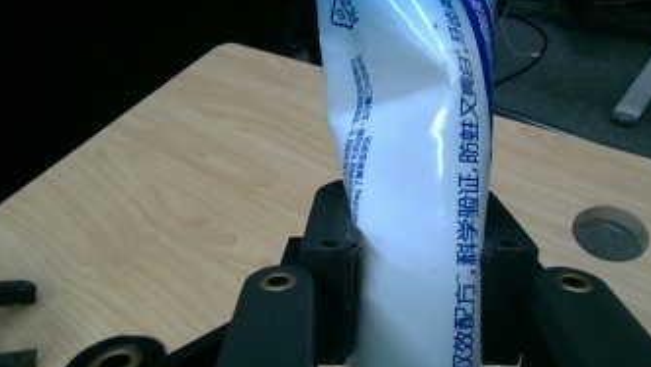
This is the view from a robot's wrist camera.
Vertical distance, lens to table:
28.0 centimeters.
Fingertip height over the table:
19.0 centimeters.
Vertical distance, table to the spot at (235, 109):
0.0 centimeters.
